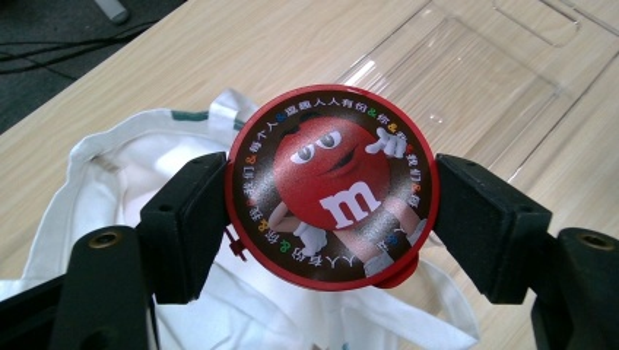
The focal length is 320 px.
Query: Which is the far one, the spot at <219, 86> or the red-lidded jar @ <332, 188>?
A. the red-lidded jar @ <332, 188>
B. the spot at <219, 86>
Result: B
Query: From this vantage point, how far off is the spot at <610, 136>?
A. 33 cm
B. 51 cm
Result: A
Query: Is the white tote bag @ <110, 168> farther from the camera than the spot at <313, 123>, or is it the other way around?
A. the white tote bag @ <110, 168>
B. the spot at <313, 123>
Result: A
Query: depth of the spot at <263, 31>
A. 132 cm
B. 72 cm
C. 21 cm
D. 39 cm
Result: D
Query: What's the range from the camera to the spot at <260, 25>?
A. 39 cm
B. 75 cm
Result: A
Query: Estimate depth: the spot at <492, 161>.
A. 7 cm
B. 70 cm
C. 33 cm
D. 15 cm
Result: C
Query: The white tote bag @ <110, 168> and the red-lidded jar @ <332, 188>: distance?
A. 28 cm
B. 12 cm
C. 18 cm
Result: A
